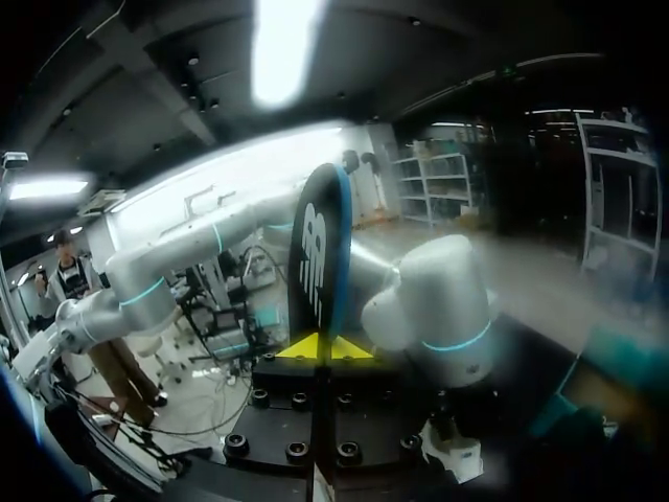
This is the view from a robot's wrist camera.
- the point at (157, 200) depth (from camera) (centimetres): 360.2
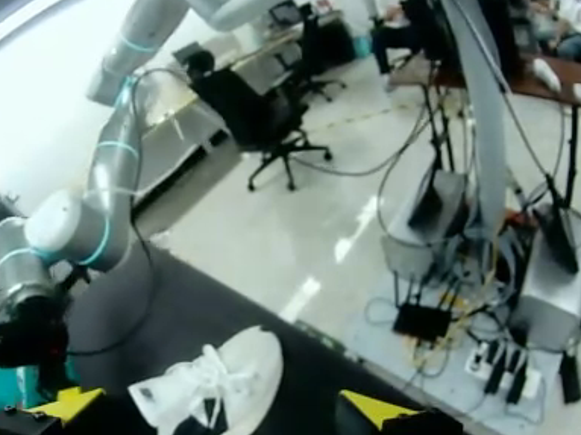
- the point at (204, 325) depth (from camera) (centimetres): 52.7
